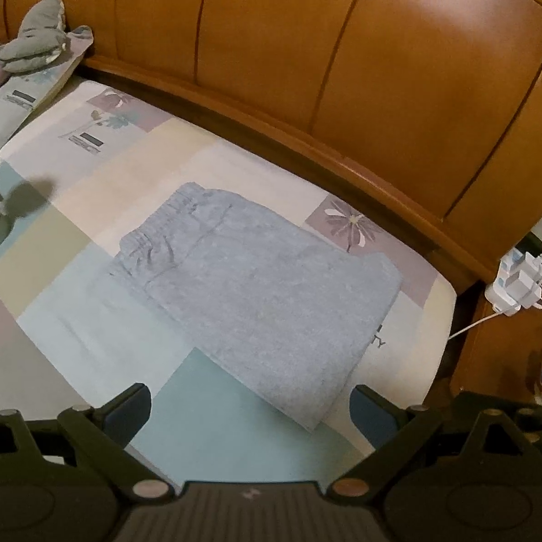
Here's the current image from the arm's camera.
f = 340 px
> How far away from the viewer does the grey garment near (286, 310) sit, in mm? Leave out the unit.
438
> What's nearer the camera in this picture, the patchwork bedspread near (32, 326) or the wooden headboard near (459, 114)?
wooden headboard
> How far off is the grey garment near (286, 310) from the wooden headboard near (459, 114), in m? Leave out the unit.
0.363
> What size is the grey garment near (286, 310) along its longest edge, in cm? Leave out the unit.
35.1
